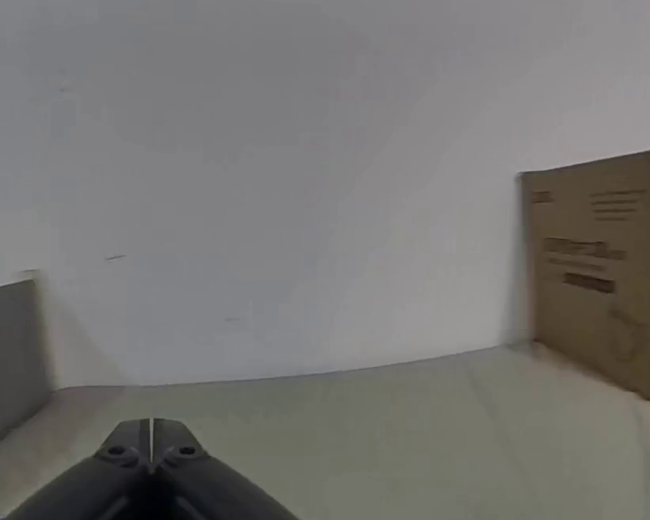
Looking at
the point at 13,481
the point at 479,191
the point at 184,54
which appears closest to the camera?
the point at 13,481

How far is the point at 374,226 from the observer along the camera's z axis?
4.306 ft

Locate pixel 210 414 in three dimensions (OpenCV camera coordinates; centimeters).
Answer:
(-25.3, 37.3, 102.2)

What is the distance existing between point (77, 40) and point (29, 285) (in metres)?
0.793

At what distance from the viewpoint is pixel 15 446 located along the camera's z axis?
773 mm

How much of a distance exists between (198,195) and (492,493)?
1.024 metres

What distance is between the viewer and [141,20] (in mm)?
1159

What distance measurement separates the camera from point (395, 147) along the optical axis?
130.6 cm

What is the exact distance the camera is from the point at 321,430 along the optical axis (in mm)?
922

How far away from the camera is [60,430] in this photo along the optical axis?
34.92 inches

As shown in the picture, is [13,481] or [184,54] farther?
[184,54]

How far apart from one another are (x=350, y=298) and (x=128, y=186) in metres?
0.721

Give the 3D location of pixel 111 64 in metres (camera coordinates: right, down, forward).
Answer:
(-0.609, -0.597, 1.156)

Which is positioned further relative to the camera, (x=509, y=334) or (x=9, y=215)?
(x=509, y=334)

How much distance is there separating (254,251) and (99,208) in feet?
1.568

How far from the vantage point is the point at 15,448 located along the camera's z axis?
2.516ft

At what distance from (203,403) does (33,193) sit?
81.7cm

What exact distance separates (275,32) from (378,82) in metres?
0.334

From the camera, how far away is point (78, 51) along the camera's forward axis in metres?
1.135

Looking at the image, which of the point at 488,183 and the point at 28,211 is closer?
the point at 28,211

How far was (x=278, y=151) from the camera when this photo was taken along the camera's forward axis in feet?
4.117

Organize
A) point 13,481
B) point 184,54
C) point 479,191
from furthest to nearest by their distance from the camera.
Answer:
point 479,191
point 184,54
point 13,481

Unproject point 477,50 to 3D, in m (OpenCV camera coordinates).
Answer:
(0.531, -0.630, 1.327)
